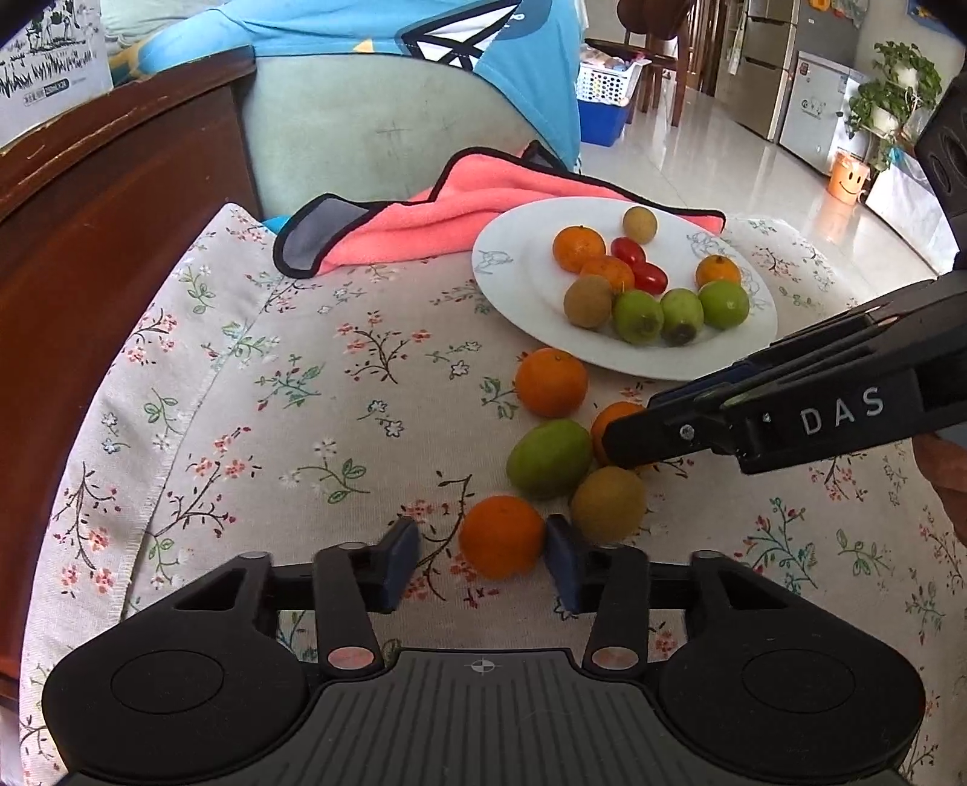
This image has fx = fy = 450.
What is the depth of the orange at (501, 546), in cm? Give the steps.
True size ≈ 2.9 cm
Edge pixels: (501, 495), (501, 579)
Apparent size = 579 − 495 = 84 px
Distance = focal length × true size / apparent size = 450 × 2.9 / 84 = 15.5 cm
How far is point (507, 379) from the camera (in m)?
0.224
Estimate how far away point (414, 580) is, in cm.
15.8
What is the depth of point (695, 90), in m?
3.164
